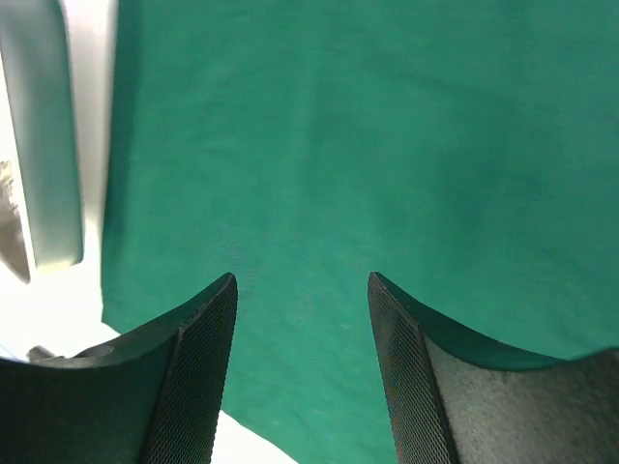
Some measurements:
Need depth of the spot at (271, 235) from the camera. ~26.6 centimetres.
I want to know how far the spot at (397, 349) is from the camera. ~10.5 centimetres.
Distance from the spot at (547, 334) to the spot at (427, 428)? ~15.2 centimetres.
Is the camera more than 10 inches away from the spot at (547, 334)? Nope.
